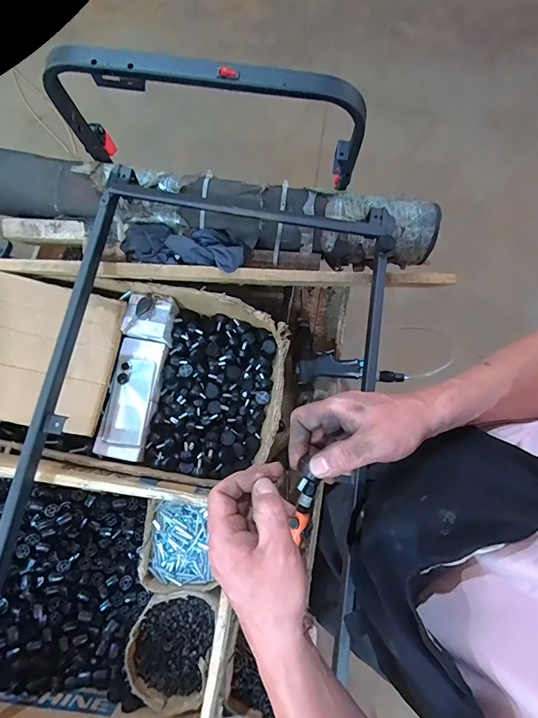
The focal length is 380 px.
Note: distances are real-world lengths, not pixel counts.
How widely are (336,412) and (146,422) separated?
45.5cm

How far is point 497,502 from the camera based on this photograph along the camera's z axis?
0.934 feet

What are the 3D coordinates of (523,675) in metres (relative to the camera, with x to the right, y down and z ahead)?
(0.149, 0.185, 0.221)

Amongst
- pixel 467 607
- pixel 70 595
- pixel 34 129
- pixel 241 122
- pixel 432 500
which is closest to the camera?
pixel 467 607

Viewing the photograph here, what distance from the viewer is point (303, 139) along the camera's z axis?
1.813 m

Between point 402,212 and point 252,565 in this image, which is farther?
point 402,212

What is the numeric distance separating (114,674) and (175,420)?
16.52 inches

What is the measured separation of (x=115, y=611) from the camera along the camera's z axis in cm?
65.1

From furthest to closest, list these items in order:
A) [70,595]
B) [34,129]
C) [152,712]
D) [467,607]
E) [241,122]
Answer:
[241,122]
[34,129]
[70,595]
[152,712]
[467,607]

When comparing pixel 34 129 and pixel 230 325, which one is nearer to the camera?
pixel 230 325

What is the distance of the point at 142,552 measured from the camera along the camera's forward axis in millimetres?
644

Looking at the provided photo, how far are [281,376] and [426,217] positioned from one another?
398 millimetres

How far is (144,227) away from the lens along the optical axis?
0.692 m

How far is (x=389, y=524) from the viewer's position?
0.368 meters

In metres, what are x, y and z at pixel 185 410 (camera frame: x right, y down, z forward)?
(-0.160, 0.099, 0.724)

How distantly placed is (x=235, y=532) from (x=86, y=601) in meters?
0.508

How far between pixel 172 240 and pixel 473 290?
1352mm

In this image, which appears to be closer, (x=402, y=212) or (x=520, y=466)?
(x=520, y=466)

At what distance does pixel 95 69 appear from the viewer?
0.521 m

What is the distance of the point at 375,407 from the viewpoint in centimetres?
35.4

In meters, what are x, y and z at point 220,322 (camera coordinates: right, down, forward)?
(-0.098, -0.075, 0.763)

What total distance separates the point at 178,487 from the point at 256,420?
0.664 feet

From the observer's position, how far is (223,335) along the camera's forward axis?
2.513 ft
